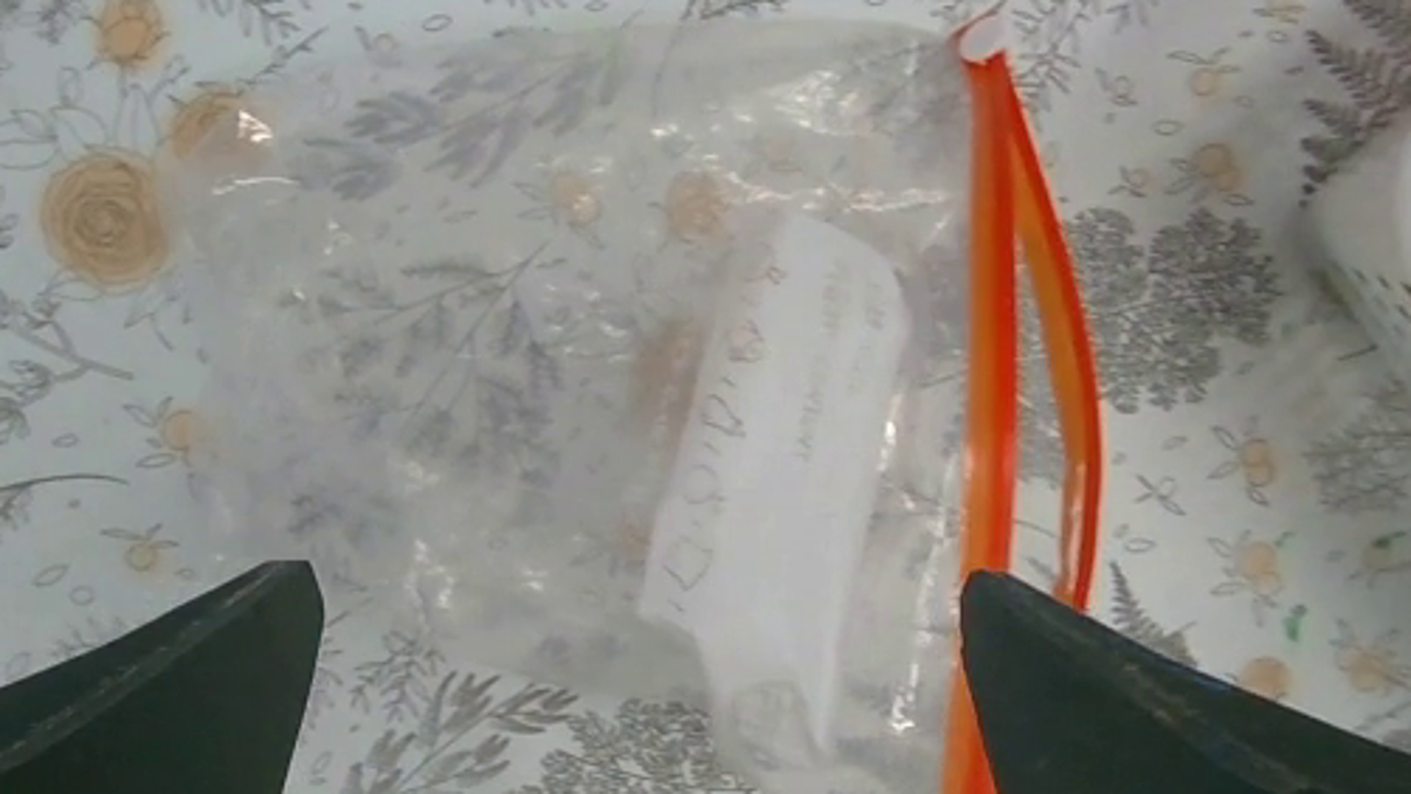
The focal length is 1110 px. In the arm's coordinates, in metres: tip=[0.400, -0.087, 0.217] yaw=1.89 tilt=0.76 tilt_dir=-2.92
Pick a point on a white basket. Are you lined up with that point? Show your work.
White basket: pixel (1389, 215)
Where the gripper would land if lowered vertically: (589, 441)
Error right in the image ≈ 0.179 m
Error up in the image ≈ 0.061 m
Image right, in the arm's axes = (cos(yaw), sin(yaw)) = (cos(1.89), sin(1.89)) = (-0.314, 0.949)
Image up, in the arm's axes = (-sin(yaw), cos(yaw)) = (-0.949, -0.314)
Move = error right × image right + error up × image up = 0.179 × (-0.314, 0.949) + 0.061 × (-0.949, -0.314) = (-0.114, 0.151) m
New position = tip + move = (0.400, -0.087) + (-0.114, 0.151) = (0.286, 0.064) m
Distance to move = √((-0.114)² + 0.151²) = 0.189 m
Lined up (within 0.02 m)? 0.189 ≥ 0.02, so no
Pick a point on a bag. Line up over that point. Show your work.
Bag: pixel (615, 333)
Where the gripper would land if lowered vertically: (589, 441)
Error right in the image ≈ 0.008 m
Error up in the image ≈ 0.033 m
Image right, in the arm's axes = (cos(yaw), sin(yaw)) = (cos(1.89), sin(1.89)) = (-0.314, 0.949)
Image up, in the arm's axes = (-sin(yaw), cos(yaw)) = (-0.949, -0.314)
Move = error right × image right + error up × image up = 0.008 × (-0.314, 0.949) + 0.033 × (-0.949, -0.314) = (-0.034, -0.003) m
New position = tip + move = (0.400, -0.087) + (-0.034, -0.003) = (0.366, -0.090) m
Distance to move = √((-0.034)² + (-0.003)²) = 0.034 m
Lined up already (within 0.02 m)? 0.034 ≥ 0.02, so no
